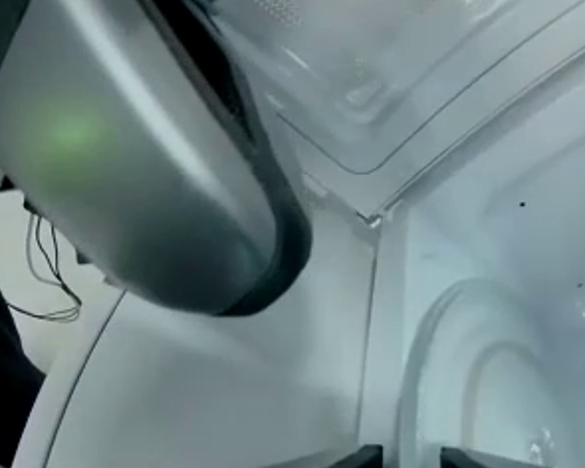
What's the distance to the surface at (510, 193) from the camera position? Roughly is fine. Don't use digits.
One hundred fifty-six millimetres.
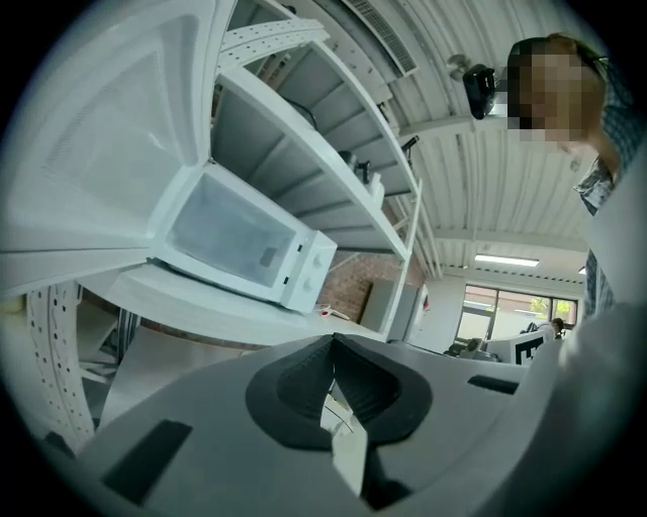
What's the distance to the surface at (414, 300) from the camera position? Roughly is fine. Don't use digits.
One thousand four hundred thirty-two millimetres.
